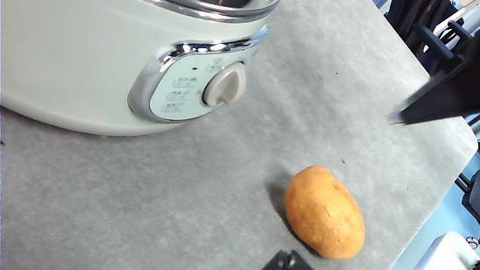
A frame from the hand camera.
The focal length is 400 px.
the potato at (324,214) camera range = 35 centimeters.
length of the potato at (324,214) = 9 centimeters.
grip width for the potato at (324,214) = 6 centimeters.
